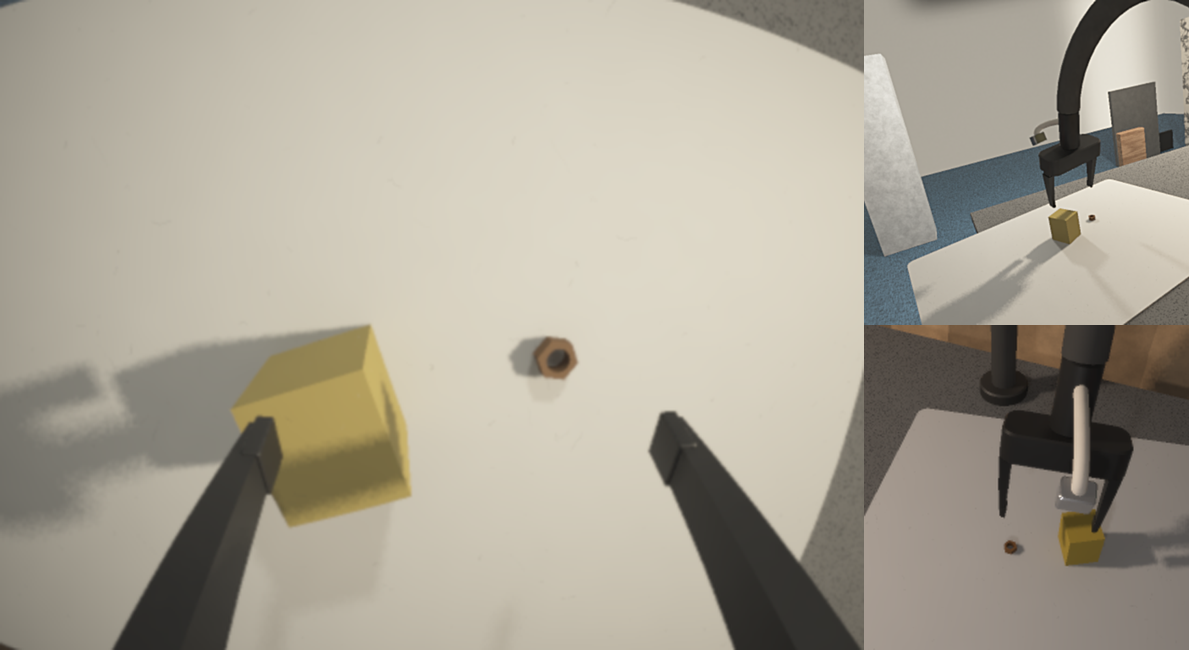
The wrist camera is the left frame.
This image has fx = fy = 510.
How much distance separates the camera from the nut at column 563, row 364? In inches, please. 8.4 in from the camera.
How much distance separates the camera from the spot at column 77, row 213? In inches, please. 7.3 in from the camera.
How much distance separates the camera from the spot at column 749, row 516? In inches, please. 3.7 in from the camera.
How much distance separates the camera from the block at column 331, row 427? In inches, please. 6.2 in from the camera.
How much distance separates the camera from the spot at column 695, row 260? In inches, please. 8.3 in from the camera.
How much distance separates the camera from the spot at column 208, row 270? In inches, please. 7.7 in from the camera.
